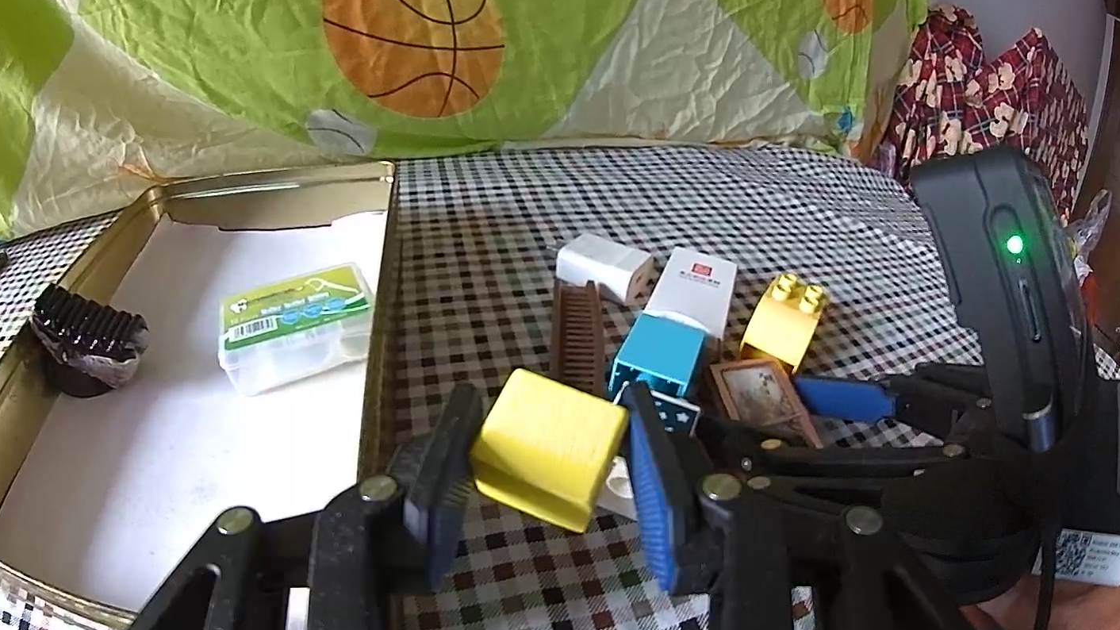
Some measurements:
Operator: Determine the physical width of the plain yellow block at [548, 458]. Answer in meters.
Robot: 0.029 m or so.
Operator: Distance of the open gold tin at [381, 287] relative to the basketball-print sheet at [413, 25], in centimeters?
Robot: Estimated: 26.2 cm.
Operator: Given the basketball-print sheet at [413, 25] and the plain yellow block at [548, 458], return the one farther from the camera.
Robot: The basketball-print sheet is further away.
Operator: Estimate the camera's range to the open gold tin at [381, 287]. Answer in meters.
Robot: It's roughly 0.189 m from the lens.
